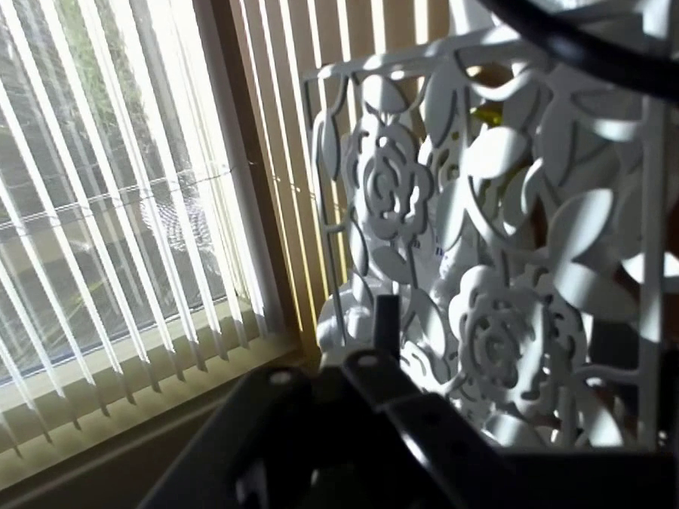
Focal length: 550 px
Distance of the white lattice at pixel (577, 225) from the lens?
Around 5.0 in
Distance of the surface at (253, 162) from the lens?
Around 17.9 in
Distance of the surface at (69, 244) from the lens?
Around 17.5 in
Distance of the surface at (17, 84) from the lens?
Around 15.3 in
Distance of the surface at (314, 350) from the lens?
Around 19.2 in
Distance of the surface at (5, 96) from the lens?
Around 15.4 in
